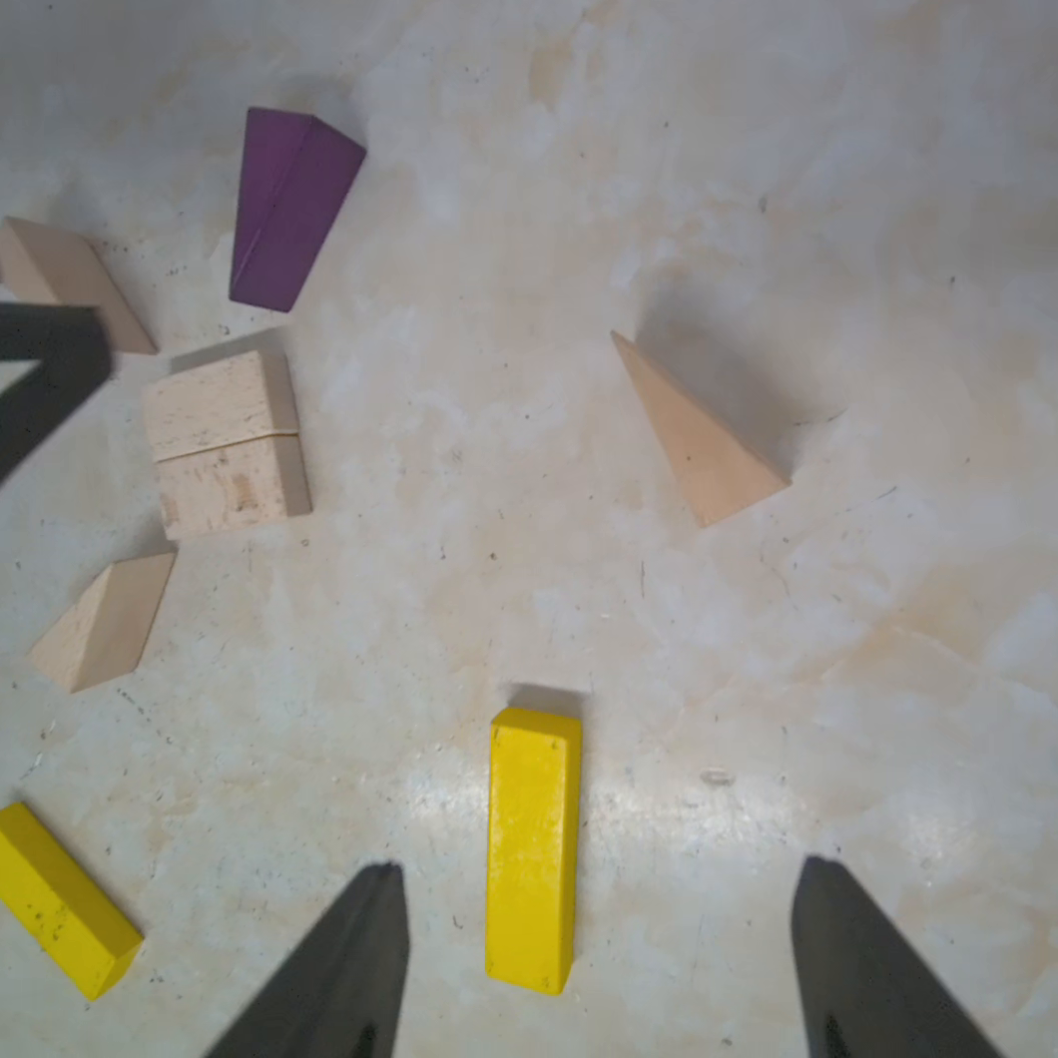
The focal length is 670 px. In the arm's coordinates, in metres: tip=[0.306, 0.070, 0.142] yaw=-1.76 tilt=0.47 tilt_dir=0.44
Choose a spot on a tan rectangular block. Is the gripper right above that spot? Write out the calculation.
Tan rectangular block: at (236, 486)
Spot straight below the gripper: (724, 609)
Error right in the picture: about -0.181 m
Error up in the picture: about 0.032 m
Picture right, in the arm's axes = (cos(yaw), sin(yaw)) = (cos(-1.76), sin(-1.76)) = (-0.188, -0.982)
Picture up, in the arm's axes = (-sin(yaw), cos(yaw)) = (0.982, -0.188)
Move = error right * picture right + error up * picture up = -0.181 * (-0.188, -0.982) + 0.032 * (0.982, -0.188) = (0.065, 0.172) m
Goal = tip + move = (0.306, 0.070) + (0.065, 0.172) = (0.371, 0.242) m
Length of the move = sqrt(0.065^2 + 0.172^2) = 0.184 m
Lined up (within 0.02 m)? 0.184 >= 0.02, so no
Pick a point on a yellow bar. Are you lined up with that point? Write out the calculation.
Yellow bar: at (23, 864)
Spot straight below the gripper: (724, 609)
Error right in the picture: about -0.321 m
Error up in the picture: about -0.138 m
Picture right, in the arm's axes = (cos(yaw), sin(yaw)) = (cos(-1.76), sin(-1.76)) = (-0.188, -0.982)
Picture up, in the arm's axes = (-sin(yaw), cos(yaw)) = (0.982, -0.188)
Move = error right * picture right + error up * picture up = -0.321 * (-0.188, -0.982) + (-0.138) * (0.982, -0.188) = (-0.075, 0.341) m
Goal = tip + move = (0.306, 0.070) + (-0.075, 0.341) = (0.231, 0.411) m
Length of the move = sqrt((-0.075)^2 + 0.341^2) = 0.349 m
Lined up (within 0.02 m)? 0.349 >= 0.02, so no
